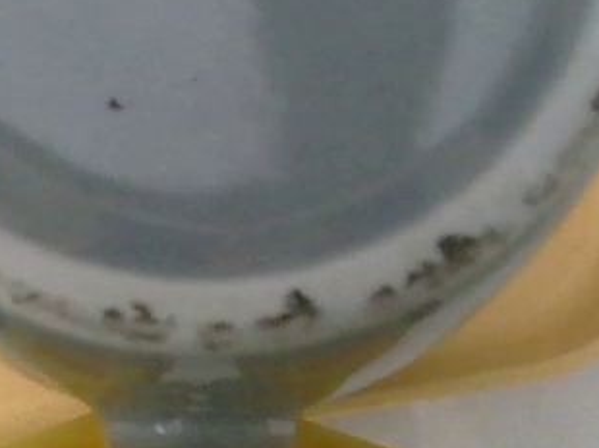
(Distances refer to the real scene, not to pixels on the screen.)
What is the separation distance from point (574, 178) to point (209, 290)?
0.071 ft

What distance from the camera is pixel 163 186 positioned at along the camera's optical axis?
0.05 meters

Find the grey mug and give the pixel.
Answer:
(217, 0)

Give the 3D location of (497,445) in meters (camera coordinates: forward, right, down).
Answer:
(0.149, 0.036, 0.040)

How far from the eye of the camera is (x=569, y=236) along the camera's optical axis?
0.483 feet

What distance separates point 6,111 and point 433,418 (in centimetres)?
11.9

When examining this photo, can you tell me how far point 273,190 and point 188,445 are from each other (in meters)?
0.02

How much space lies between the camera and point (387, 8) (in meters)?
0.05

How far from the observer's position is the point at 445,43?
0.05 m

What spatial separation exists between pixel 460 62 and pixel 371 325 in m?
0.02

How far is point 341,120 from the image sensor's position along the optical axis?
47mm

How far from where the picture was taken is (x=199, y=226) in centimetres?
4.6

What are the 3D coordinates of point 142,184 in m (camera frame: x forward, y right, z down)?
(0.046, -0.010, -0.002)

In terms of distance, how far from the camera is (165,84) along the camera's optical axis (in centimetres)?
4.6

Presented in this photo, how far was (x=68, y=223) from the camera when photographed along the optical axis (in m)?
0.04
